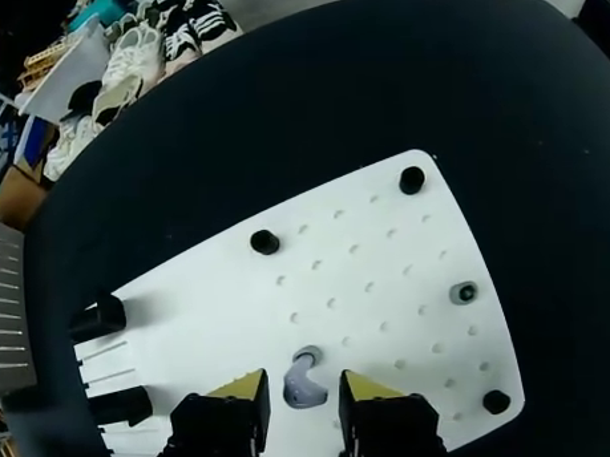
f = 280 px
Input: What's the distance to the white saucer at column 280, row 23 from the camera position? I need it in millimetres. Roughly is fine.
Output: not in this picture
